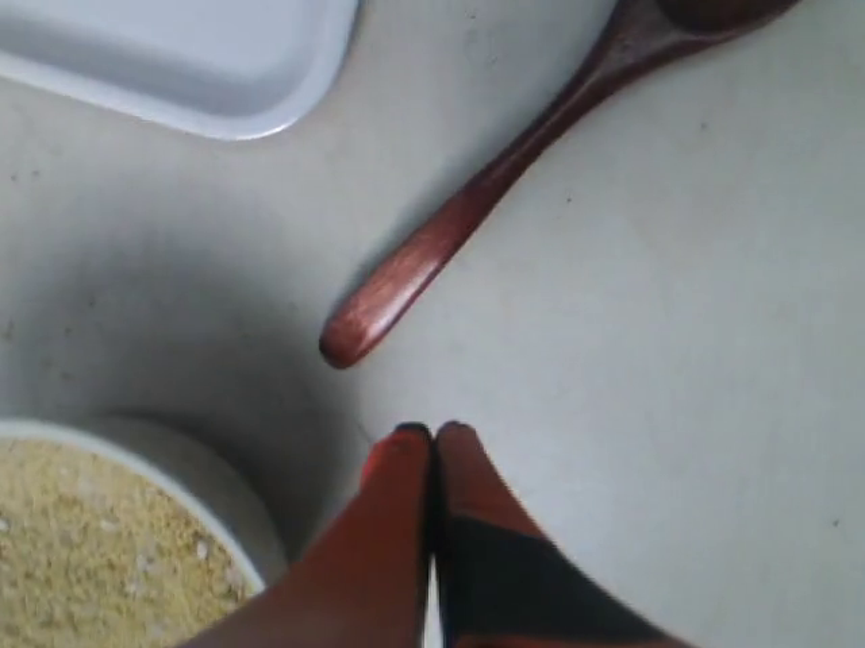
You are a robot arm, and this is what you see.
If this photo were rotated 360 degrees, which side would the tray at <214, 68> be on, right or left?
left

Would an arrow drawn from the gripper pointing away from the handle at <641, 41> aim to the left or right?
left

